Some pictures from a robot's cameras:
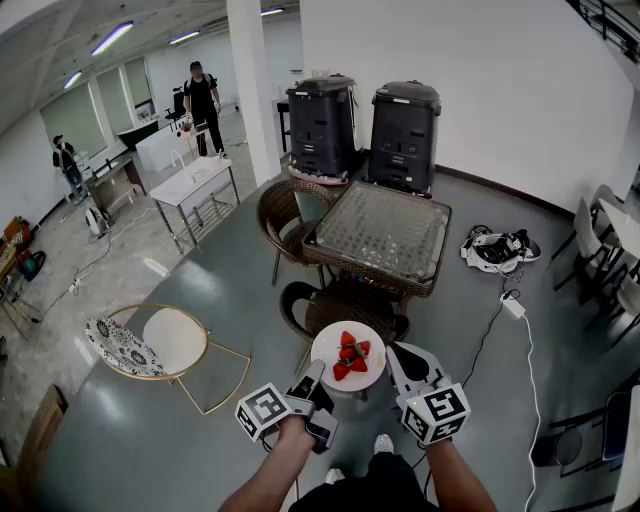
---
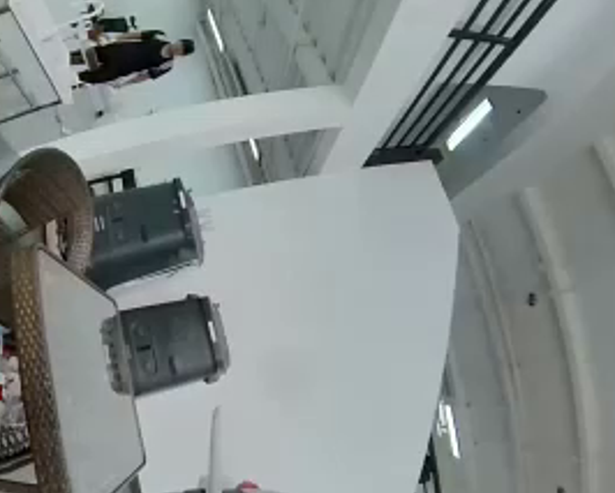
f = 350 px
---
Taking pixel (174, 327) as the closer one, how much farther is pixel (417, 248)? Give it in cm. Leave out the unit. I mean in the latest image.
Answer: 143
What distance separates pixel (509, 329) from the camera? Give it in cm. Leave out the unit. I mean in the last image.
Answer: 584
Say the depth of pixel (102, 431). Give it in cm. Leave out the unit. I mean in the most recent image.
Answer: 66
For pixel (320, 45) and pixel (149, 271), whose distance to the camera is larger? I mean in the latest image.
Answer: pixel (320, 45)
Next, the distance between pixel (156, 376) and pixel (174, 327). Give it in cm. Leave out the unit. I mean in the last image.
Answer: 31
